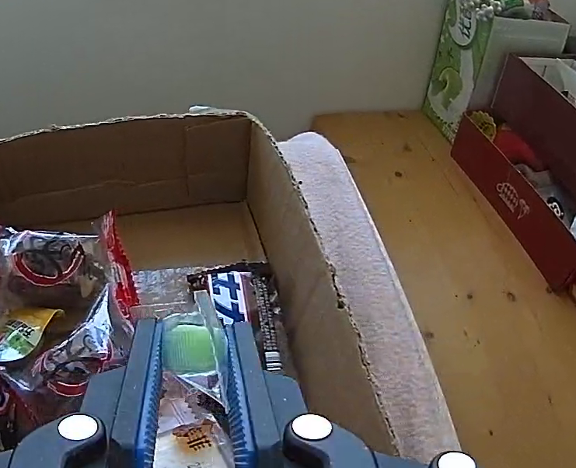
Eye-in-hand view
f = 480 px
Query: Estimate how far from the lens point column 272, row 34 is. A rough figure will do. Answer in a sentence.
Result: In camera coordinates, point column 272, row 34 has a depth of 67cm.
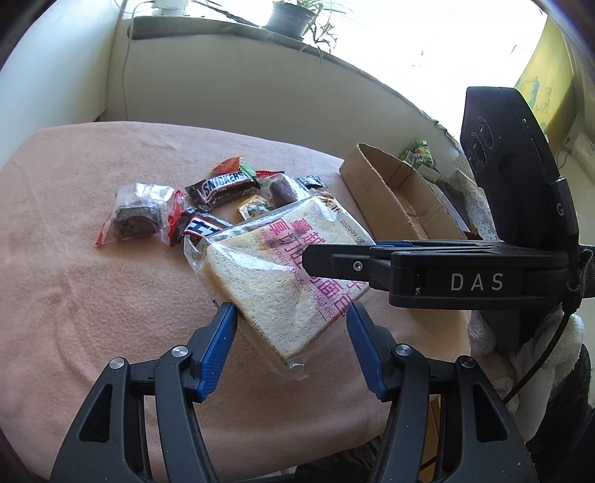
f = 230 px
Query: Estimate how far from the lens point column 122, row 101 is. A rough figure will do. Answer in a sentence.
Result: In camera coordinates, point column 122, row 101 has a depth of 45cm.
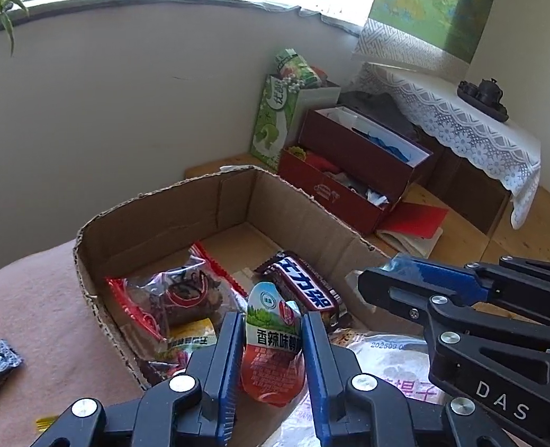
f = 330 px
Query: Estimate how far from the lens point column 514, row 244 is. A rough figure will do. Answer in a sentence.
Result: In camera coordinates, point column 514, row 244 has a depth of 94cm.
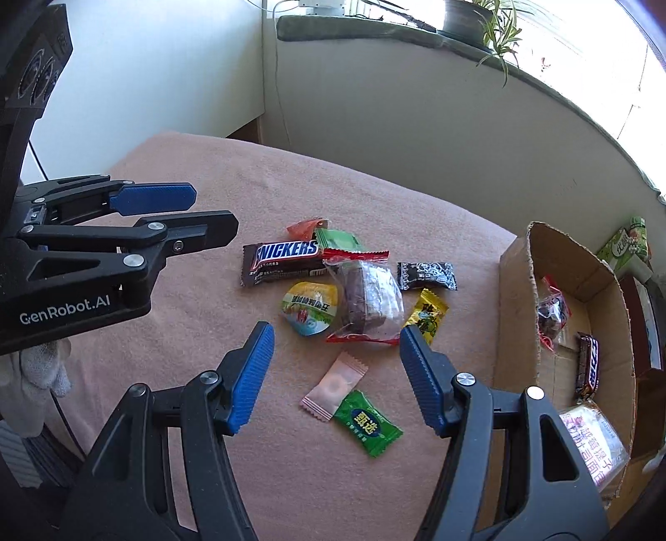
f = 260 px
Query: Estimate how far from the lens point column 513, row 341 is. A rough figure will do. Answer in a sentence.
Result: In camera coordinates, point column 513, row 341 has a depth of 15cm.
